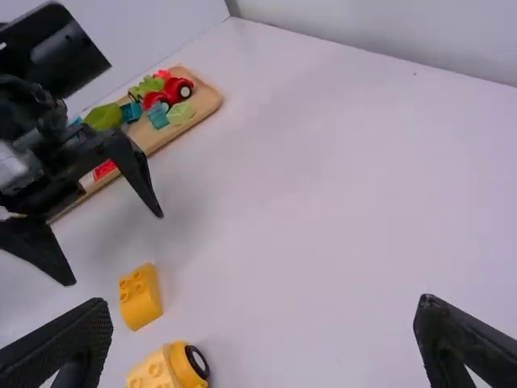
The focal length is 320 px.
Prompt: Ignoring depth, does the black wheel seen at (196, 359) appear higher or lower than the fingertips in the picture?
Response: lower

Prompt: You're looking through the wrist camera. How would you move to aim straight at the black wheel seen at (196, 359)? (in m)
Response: 0.050 meters left, 0.147 meters down

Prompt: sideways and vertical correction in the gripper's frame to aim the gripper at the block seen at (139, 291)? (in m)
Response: 0.114 meters left, 0.134 meters down

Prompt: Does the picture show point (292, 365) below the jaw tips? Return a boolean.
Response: true

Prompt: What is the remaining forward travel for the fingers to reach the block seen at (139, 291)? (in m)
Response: ~0.156 meters

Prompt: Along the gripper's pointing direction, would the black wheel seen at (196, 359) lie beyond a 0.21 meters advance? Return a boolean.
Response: false

